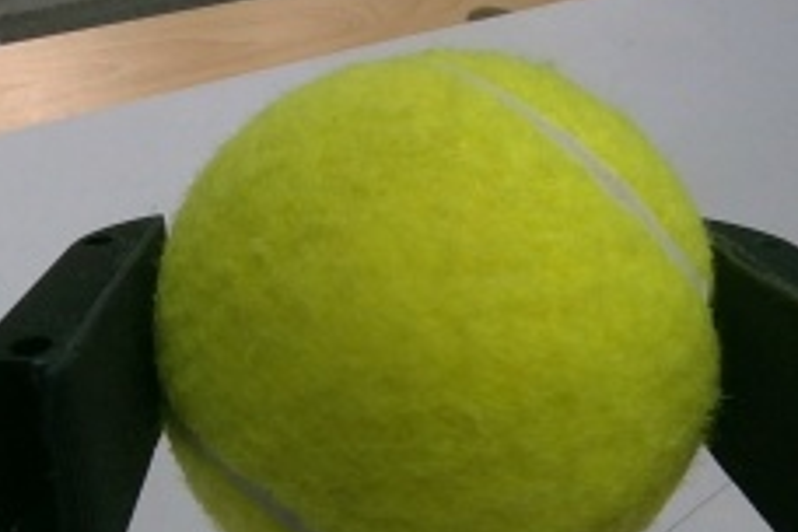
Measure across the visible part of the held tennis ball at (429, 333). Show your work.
Actual size ≈ 6.7 cm
Endpoints: (158, 355), (713, 312)
Size in the image = √((713 - 158)² + (355 - 312)²) = 557 px
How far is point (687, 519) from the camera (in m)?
0.276
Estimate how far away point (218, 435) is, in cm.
8.9
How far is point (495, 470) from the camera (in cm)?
7.8
